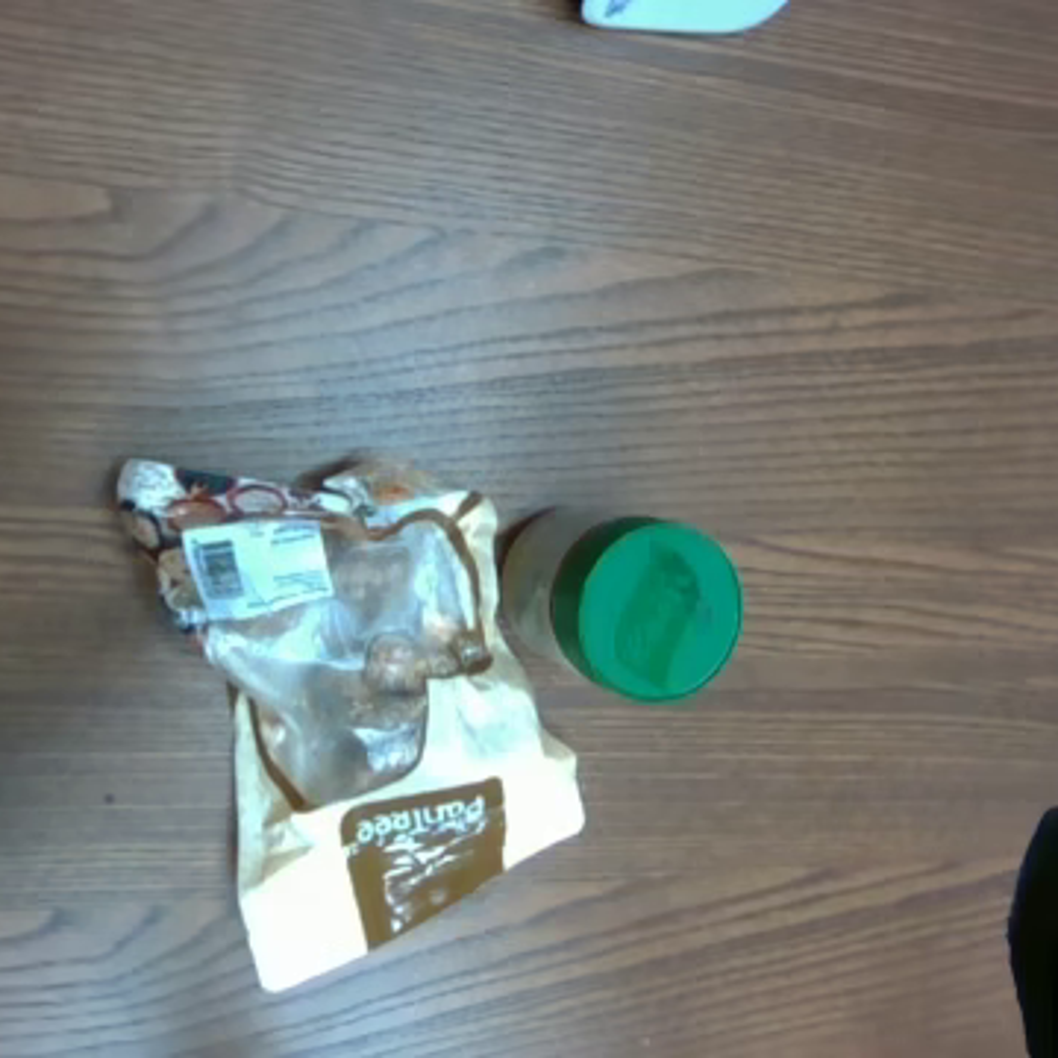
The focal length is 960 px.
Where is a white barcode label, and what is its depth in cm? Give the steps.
Position in the image: (257, 559)
Endpoints: (190, 579), (325, 552)
Span in pixels = √((325 − 190)² + (579 − 552)²) = 138 px
True span ≈ 5.0 cm
Depth = focal length × true span / span in pixels = 960 × 5.0 / 138 = 34.8 cm
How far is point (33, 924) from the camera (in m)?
0.380
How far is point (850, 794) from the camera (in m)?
0.470
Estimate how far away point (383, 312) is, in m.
0.392
